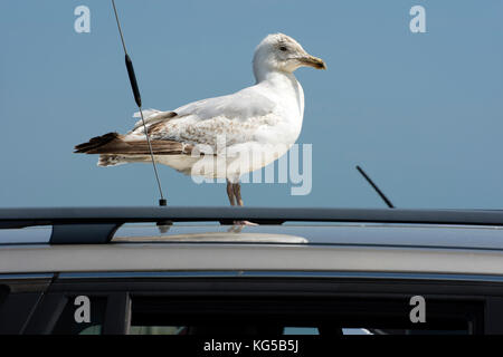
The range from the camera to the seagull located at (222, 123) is 234 cm.
